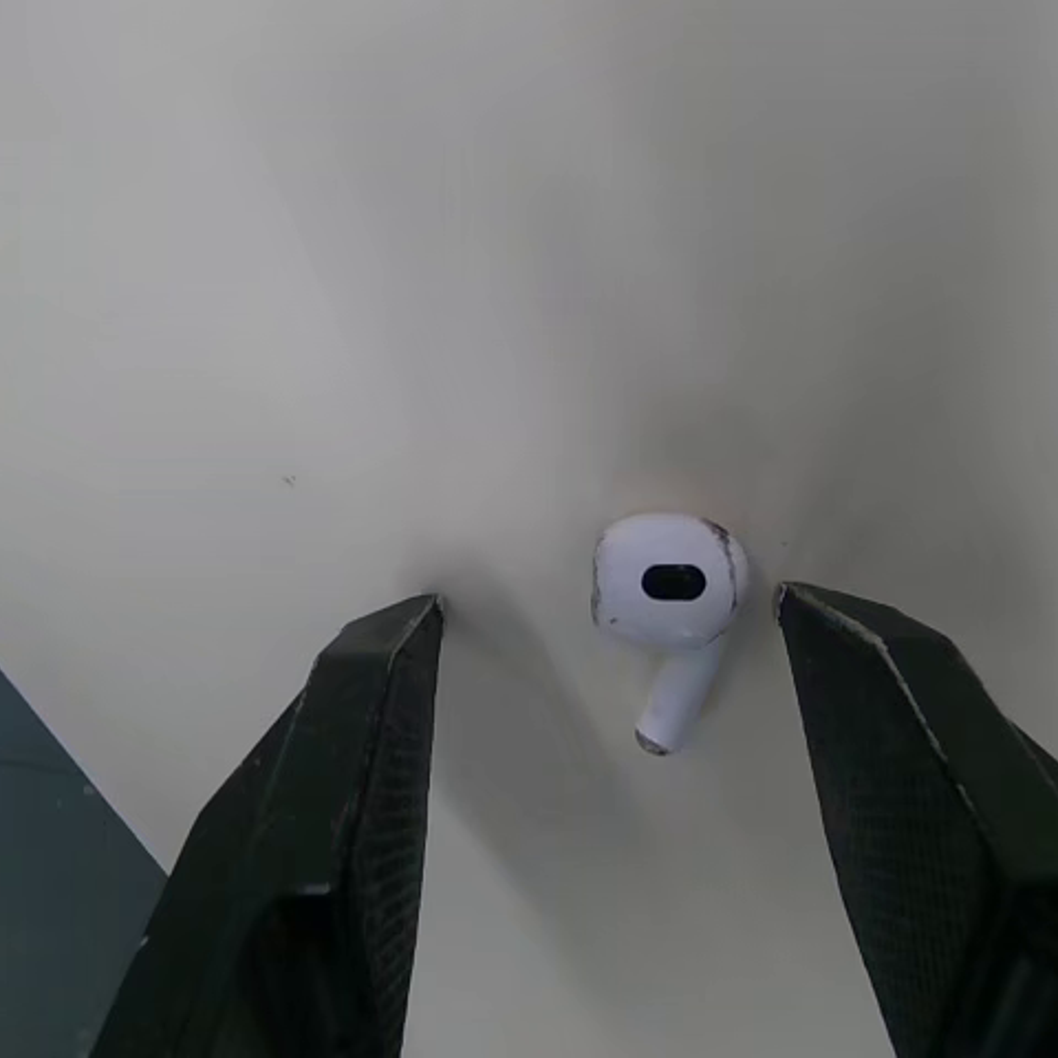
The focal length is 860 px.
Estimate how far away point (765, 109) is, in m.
0.083
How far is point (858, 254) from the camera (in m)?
0.088
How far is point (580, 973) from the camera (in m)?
0.120
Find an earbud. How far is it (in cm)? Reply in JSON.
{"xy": [671, 571], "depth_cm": 9.7}
